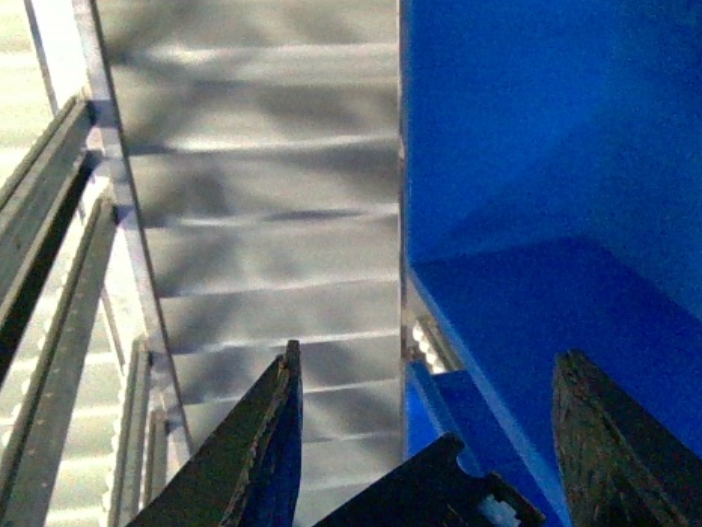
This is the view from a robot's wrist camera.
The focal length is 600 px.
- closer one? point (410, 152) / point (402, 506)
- Point (402, 506).
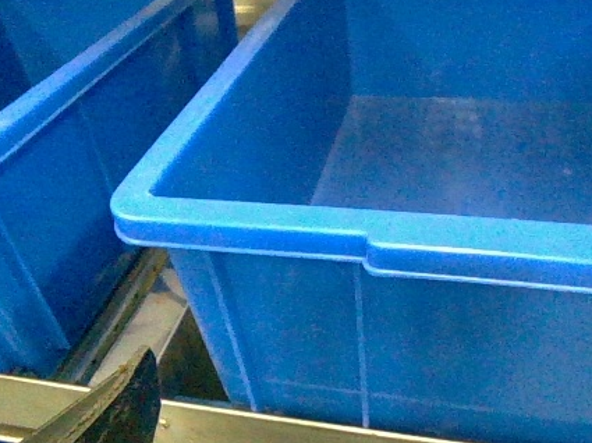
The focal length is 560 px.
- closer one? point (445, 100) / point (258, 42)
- Point (258, 42).
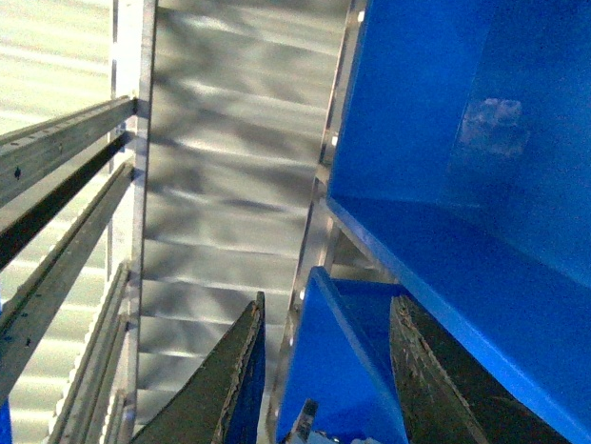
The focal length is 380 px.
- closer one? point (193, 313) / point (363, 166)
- Point (363, 166).
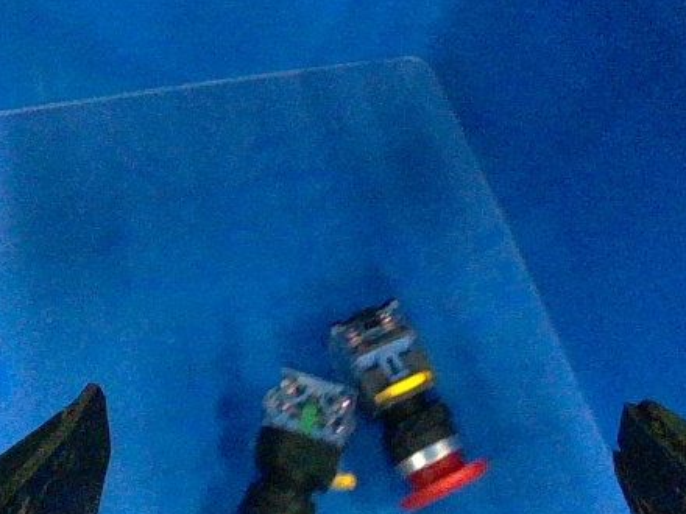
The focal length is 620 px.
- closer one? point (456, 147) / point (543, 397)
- Point (543, 397).
